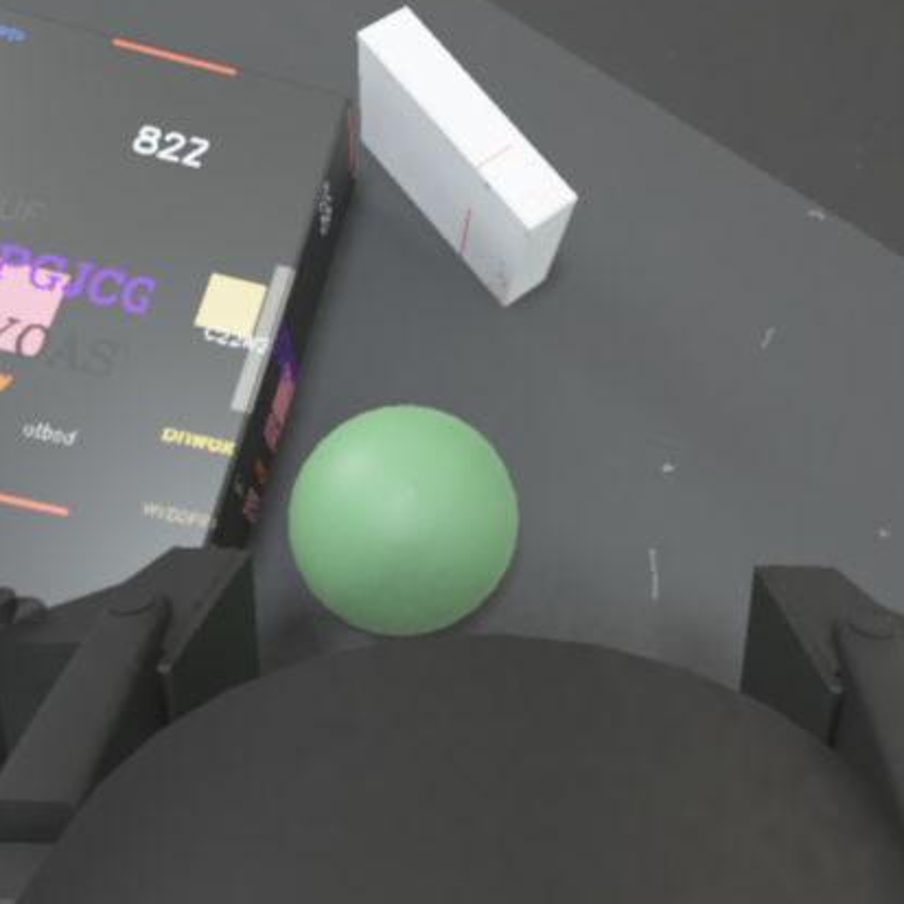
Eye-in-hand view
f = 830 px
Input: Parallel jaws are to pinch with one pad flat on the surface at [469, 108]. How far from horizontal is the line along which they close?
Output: 90°
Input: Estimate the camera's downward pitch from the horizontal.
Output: 74°
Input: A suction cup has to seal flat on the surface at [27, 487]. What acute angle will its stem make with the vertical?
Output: 0°
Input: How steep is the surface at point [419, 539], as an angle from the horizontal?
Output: 22°
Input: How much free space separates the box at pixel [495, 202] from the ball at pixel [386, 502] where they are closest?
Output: 3.8 cm
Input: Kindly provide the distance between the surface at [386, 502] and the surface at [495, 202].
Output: 6.8 cm
